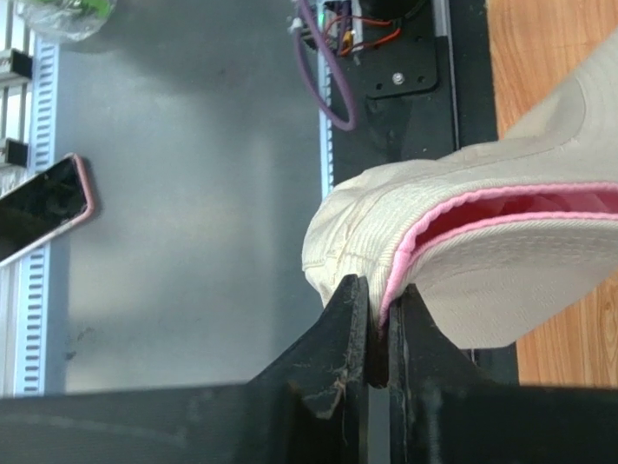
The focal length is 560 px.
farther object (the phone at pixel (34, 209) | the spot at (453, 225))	the phone at pixel (34, 209)
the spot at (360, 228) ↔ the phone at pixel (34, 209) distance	64 cm
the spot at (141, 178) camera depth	64 cm
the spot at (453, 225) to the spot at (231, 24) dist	54 cm
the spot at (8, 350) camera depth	69 cm
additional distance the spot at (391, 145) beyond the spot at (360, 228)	38 cm
